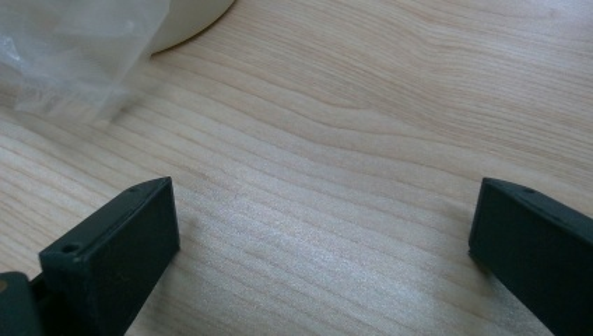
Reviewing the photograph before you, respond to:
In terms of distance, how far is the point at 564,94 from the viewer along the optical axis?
0.405 ft

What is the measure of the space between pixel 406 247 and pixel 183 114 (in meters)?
0.098

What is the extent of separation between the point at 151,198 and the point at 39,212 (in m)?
0.070

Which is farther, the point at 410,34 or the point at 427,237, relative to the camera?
the point at 410,34

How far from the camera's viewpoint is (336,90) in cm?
12.7

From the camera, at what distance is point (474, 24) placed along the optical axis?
14.0cm

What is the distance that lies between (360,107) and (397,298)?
0.071 m

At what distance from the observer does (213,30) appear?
0.142 m

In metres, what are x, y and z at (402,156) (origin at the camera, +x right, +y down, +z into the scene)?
(0.040, -0.004, 0.114)

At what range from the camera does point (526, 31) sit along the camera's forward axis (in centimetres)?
13.7

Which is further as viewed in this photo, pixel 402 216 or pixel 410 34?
pixel 410 34

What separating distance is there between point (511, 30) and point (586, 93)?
41mm

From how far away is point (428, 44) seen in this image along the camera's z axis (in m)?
0.136

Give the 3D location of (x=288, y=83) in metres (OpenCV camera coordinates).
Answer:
(-0.003, -0.036, 0.129)

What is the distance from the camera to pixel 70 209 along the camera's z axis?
0.353ft

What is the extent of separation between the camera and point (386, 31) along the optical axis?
0.457 ft

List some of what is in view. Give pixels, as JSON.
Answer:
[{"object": "liner", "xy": [72, 58]}]
